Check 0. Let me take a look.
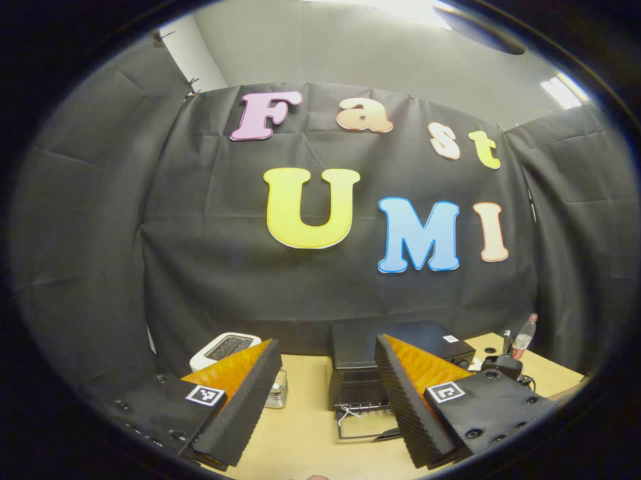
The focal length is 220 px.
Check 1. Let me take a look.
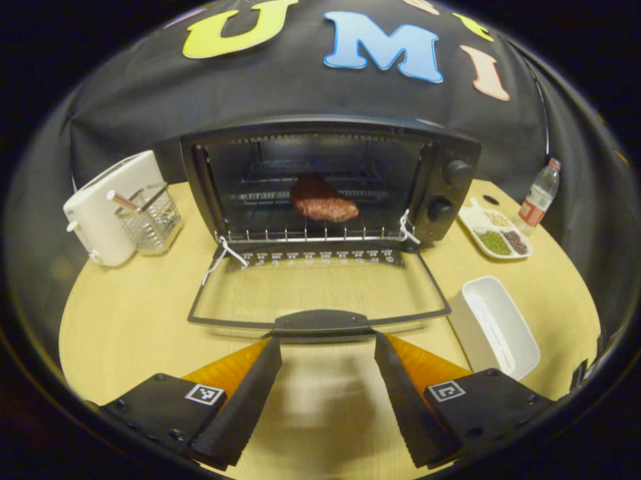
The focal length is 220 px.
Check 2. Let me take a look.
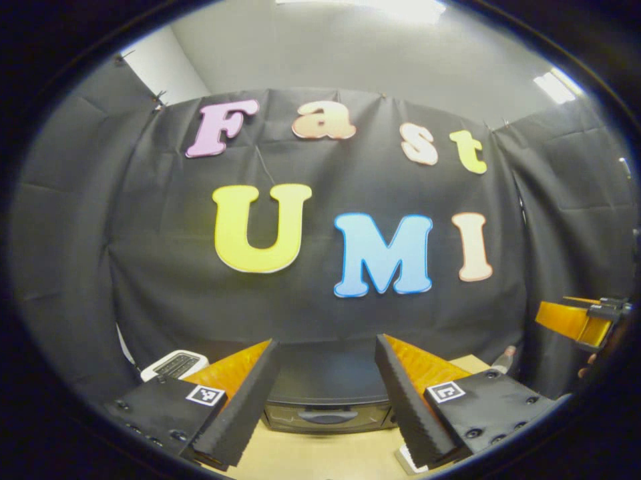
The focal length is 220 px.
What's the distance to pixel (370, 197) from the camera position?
0.763 m.
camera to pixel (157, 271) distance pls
0.625 m.
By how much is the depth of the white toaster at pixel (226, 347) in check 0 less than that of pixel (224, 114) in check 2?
0.325 m.
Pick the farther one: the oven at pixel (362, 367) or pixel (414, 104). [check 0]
Pixel (414, 104).
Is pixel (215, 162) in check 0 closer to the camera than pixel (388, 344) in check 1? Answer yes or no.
No.
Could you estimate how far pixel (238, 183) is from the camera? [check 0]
0.739 m.
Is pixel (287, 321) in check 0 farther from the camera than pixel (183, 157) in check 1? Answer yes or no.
Yes.
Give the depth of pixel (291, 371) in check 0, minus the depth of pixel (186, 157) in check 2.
-0.163 m.
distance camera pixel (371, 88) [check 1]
0.407 m.
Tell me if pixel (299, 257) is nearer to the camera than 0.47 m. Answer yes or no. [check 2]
No.
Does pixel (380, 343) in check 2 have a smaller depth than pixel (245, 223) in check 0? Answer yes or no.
Yes.
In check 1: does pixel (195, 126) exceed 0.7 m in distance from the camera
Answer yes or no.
No.
